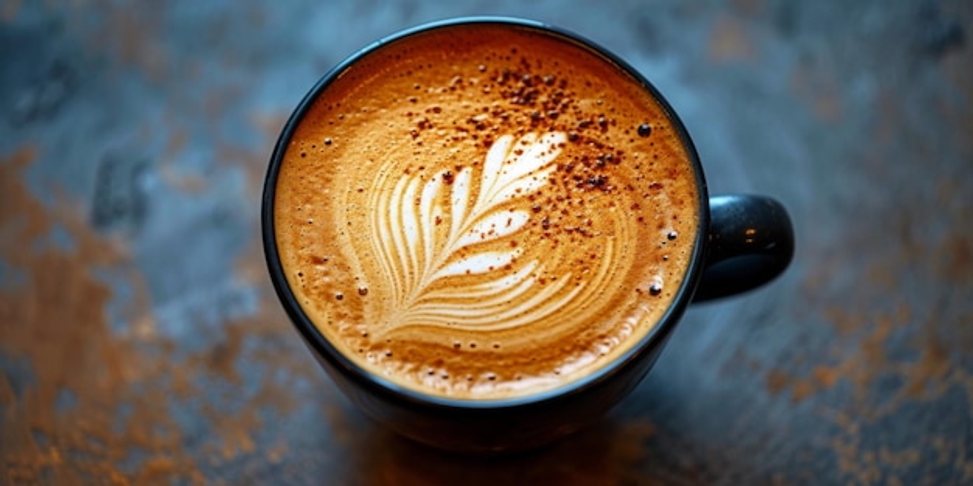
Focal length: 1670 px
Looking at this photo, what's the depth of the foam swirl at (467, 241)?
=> 37.1 cm.
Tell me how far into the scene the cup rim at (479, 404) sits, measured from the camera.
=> 34.4 cm.
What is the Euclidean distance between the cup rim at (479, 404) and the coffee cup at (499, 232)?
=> 4.6 cm.
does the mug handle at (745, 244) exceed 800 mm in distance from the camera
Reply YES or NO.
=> NO.
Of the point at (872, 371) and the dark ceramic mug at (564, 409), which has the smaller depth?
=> The dark ceramic mug at (564, 409).
